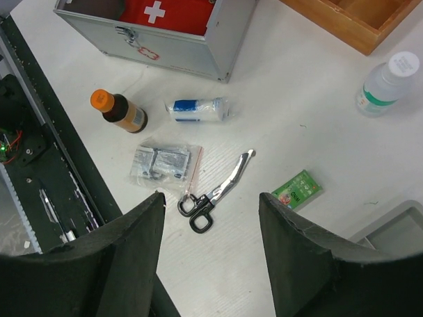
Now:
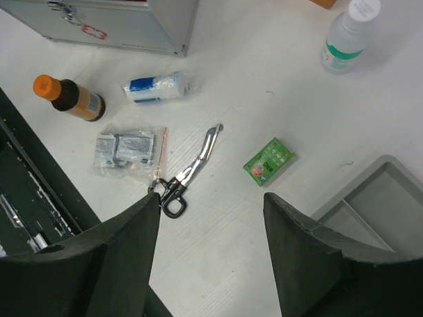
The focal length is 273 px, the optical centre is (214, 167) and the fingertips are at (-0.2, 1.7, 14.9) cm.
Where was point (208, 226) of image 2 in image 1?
[231, 245]
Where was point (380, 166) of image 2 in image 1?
[405, 210]
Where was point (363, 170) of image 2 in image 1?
[387, 211]
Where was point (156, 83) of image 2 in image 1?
[198, 106]
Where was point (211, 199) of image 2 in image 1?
[237, 219]
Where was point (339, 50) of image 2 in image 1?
[375, 97]
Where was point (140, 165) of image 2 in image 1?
[173, 179]
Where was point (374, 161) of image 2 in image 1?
[399, 204]
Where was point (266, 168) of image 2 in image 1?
[293, 197]
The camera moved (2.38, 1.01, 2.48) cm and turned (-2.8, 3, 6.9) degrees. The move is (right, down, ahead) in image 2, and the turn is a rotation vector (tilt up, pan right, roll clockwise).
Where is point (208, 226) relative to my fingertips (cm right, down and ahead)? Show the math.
In image 1: (231, 245)
Lens distortion: small
With the camera's turn undone = (231, 245) rotated by (2.8, -3, -6.9) degrees = (225, 229)
Disparity in x = 225 − 208 = 17 px
Pixels from centre = 225 − 214 = 11 px
Depth = (focal length × move right − pixels from centre × move ahead) ÷ disparity = (273 × 2.38 − 11 × 2.48) ÷ 17 = (649.74 − 27.28) ÷ 17 = 622.46 ÷ 17 = 36.6 cm
Right of the camera = (x − centre x) × depth ÷ focal length = (208 − 214) × 36.6 ÷ 273 = -0.8 cm
Down from the camera = (y − centre y) × depth ÷ focal length = (226 − 167) × 36.6 ÷ 273 = 7.9 cm
From the fingertips = (right, down, depth) − fingertips = (-0.8, 7.9, 36.6) − (-0.2, 1.7, 14.9) = (-0.6, 6.2, 21.7) cm
Between the fingers? no
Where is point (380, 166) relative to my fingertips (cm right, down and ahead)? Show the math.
In image 1: (405, 210)
Lens distortion: small
With the camera's turn undone = (405, 210) rotated by (2.8, -3, -6.9) degrees = (387, 174)
Disparity in y = 174 − 166 = 8 px, too small to triangulate
Estimated depth ≈ 30.1 cm
Right of the camera ≈ 18.5 cm
Down from the camera ≈ -0.1 cm
From the fingertips = (right, down, depth) − fingertips = (18.5, -0.1, 30.1) − (-0.2, 1.7, 14.9) = (18.7, -1.8, 15.2) cm
Between the fingers? no
